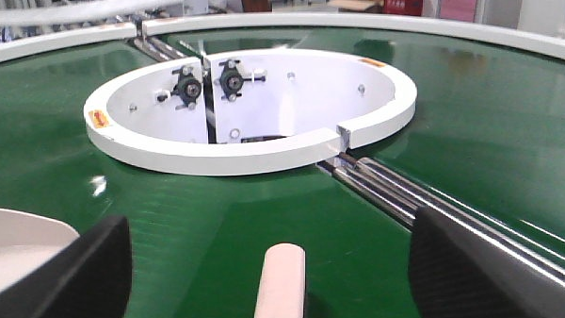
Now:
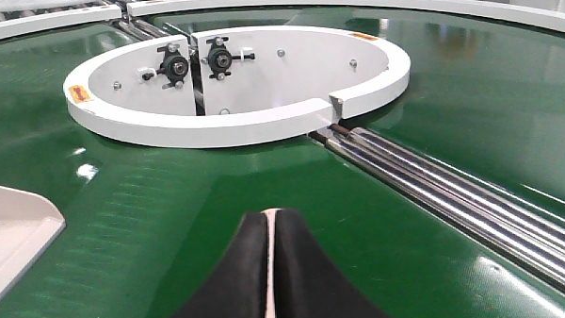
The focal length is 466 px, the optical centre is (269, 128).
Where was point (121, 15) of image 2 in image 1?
[136, 33]
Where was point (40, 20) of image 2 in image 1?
[59, 38]
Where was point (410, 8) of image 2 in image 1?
[417, 32]
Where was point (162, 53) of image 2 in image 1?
[176, 75]
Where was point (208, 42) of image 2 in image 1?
[221, 65]
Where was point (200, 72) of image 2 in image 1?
[212, 92]
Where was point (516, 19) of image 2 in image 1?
[522, 46]
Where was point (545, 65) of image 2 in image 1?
[550, 95]
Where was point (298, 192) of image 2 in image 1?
[307, 224]
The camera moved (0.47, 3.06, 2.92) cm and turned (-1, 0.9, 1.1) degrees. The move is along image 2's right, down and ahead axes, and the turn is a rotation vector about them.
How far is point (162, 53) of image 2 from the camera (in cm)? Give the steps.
In image 1: (176, 75)
Lens distortion: small
Without the rotation = (176, 75) rotated by (1, -0.9, -1.1) degrees = (167, 68)
Shift in y = 68 - 53 = 15 px
Pixels from centre = 68 - 128 = -60 px
Depth = (focal length * move down - pixels from centre * move ahead) / shift = (466 * 3.06 - (-60) * 2.92) / 15 = (1425.96 - (-175.2)) / 15 = 1601.16 / 15 = 106.7 cm
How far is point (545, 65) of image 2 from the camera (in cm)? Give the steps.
In image 1: (550, 95)
Lens distortion: small
Without the rotation = (550, 95) rotated by (1, -0.9, -1.1) degrees = (540, 82)
Shift in y = 82 - 65 = 17 px
Pixels from centre = 82 - 128 = -46 px
Depth = (focal length * move down - pixels from centre * move ahead) / shift = (466 * 3.06 - (-46) * 2.92) / 17 = (1425.96 - (-134.32)) / 17 = 1560.28 / 17 = 91.8 cm
